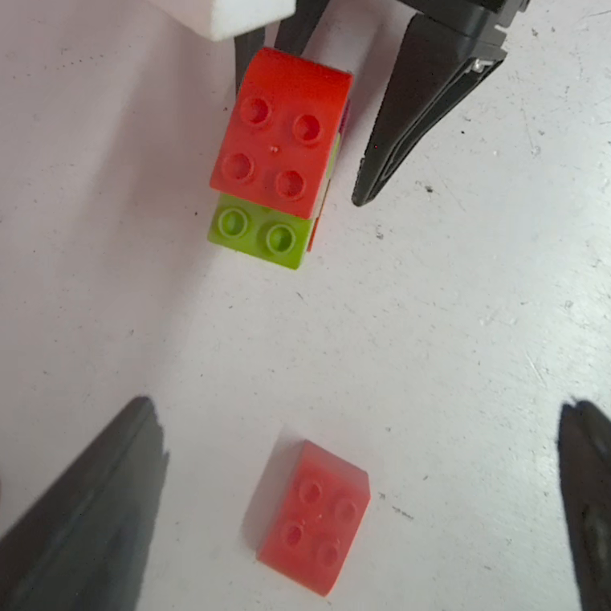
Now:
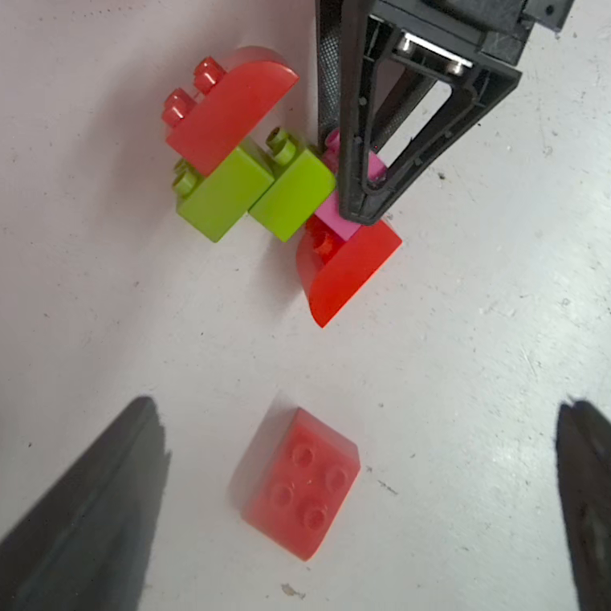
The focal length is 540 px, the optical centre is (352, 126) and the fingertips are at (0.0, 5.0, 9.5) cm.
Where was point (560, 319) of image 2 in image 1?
[565, 323]
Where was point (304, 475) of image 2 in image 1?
[313, 511]
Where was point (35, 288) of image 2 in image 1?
[33, 347]
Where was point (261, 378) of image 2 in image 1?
[264, 414]
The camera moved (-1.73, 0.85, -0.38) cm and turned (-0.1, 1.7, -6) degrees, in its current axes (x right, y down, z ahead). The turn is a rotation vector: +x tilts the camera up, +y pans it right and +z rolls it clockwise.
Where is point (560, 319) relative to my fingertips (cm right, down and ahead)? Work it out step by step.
Same point in image 1: (565, 323)
Lens distortion: small
With the camera's turn undone = (565, 323) rotated by (0.1, -1.7, 6) degrees = (525, 340)
Shift in x = 525 - 560 = -35 px
Pixels from centre = 525 - 352 = 173 px
Depth = (focal length * move right - pixels from centre * move ahead) / shift = (540 * (-1.73) - 173 * (-0.38)) / (-35) = (-934.2 - (-65.74)) / (-35) = -868.46 / (-35) = 24.8 cm
Right of the camera ≈ 9.6 cm
Down from the camera ≈ 8.3 cm
From the fingertips = (right, down, depth) - fingertips = (9.6, 8.3, 24.8) - (0.0, 5.0, 9.5) = (9.6, 3.3, 15.3) cm
Between the fingers? no
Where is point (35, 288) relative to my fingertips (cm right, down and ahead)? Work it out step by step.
Same point in image 1: (33, 347)
Lens distortion: small
With the camera's turn undone = (33, 347) rotated by (0.1, -1.7, 6) degrees = (-11, 314)
Shift in x = -11 - 35 = -46 px
Pixels from centre = -11 - 352 = -363 px
Depth = (focal length * move right - pixels from centre * move ahead) / shift = (540 * (-1.73) - (-363) * (-0.38)) / (-46) = (-934.2 - 137.94) / (-46) = -1072.14 / (-46) = 23.3 cm
Right of the camera ≈ -13.7 cm
Down from the camera ≈ 6.6 cm
From the fingertips = (right, down, depth) - fingertips = (-13.7, 6.6, 23.3) - (0.0, 5.0, 9.5) = (-13.7, 1.6, 13.8) cm
Between the fingers? no
